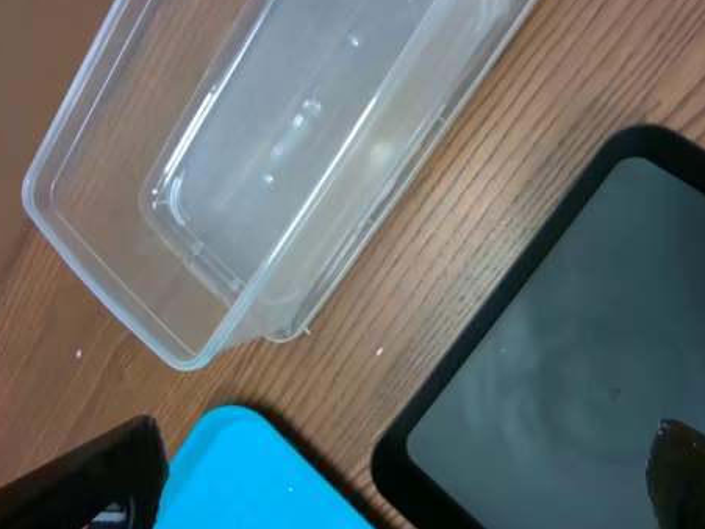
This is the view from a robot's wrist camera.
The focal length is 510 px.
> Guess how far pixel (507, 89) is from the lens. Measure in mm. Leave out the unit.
318
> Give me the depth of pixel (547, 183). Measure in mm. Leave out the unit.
308
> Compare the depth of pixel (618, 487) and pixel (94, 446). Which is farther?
pixel (618, 487)
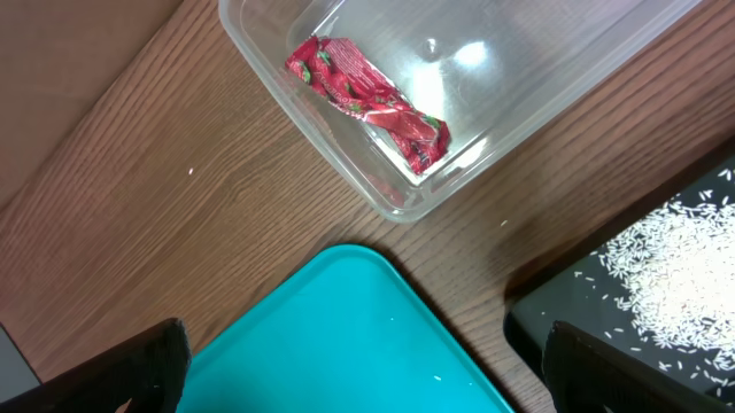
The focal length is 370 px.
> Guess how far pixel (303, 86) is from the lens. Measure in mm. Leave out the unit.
263
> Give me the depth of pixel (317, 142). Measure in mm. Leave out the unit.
223
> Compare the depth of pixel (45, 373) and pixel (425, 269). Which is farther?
pixel (45, 373)
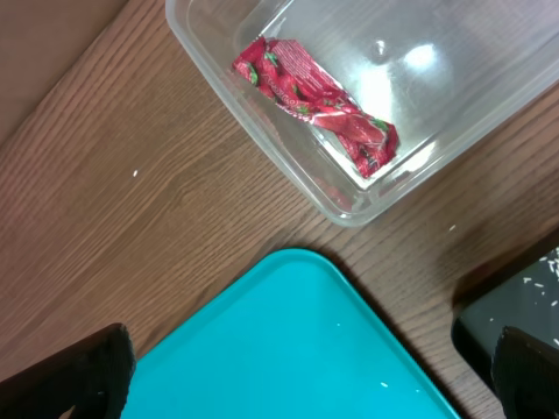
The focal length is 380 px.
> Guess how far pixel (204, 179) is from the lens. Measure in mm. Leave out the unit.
360
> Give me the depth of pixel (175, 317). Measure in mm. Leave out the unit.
391
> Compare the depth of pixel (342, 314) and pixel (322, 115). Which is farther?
pixel (342, 314)
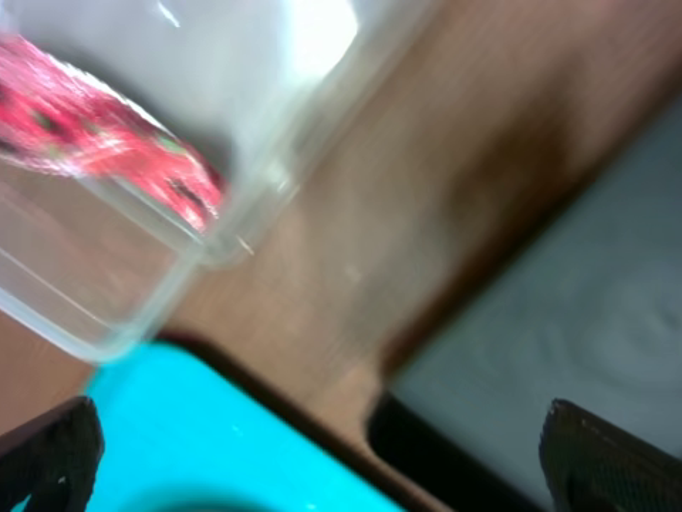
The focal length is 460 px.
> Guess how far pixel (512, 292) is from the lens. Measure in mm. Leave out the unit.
235
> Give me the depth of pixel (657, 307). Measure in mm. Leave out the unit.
228
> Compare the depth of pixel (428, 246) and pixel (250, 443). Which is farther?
pixel (250, 443)
